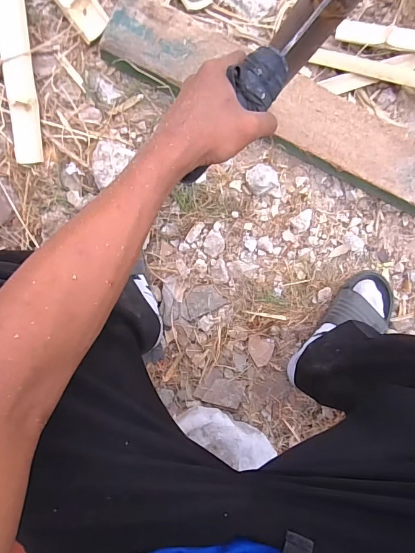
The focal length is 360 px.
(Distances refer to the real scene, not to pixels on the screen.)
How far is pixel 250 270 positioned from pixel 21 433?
0.54 meters

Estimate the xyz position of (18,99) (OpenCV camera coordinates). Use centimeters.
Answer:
(-32.4, -30.5, 65.8)

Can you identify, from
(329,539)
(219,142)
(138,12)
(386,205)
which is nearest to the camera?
(219,142)

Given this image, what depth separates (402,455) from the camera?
0.34m

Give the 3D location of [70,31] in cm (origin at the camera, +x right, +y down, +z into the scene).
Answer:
(-23.9, -42.9, 67.1)

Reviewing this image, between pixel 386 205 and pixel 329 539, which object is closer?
pixel 329 539

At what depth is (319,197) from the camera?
2.285ft

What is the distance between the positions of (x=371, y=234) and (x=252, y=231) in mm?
234

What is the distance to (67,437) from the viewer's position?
0.29m

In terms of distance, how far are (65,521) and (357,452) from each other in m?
0.29

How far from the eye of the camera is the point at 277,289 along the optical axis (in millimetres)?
693

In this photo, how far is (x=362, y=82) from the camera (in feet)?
2.19

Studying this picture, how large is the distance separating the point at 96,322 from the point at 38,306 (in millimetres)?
42

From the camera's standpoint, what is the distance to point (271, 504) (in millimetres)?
367

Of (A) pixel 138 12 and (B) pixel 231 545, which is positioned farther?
(A) pixel 138 12

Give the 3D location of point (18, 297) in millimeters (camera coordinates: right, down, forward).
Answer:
(-105, 12, 208)

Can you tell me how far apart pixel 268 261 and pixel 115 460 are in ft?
1.54

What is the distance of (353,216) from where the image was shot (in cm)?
70.3

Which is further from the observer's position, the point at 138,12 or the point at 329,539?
the point at 138,12

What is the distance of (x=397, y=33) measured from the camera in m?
0.62

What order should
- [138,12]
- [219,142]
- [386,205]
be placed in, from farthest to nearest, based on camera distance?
1. [386,205]
2. [138,12]
3. [219,142]

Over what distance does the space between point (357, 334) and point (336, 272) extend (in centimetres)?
14.5

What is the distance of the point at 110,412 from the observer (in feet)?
1.01
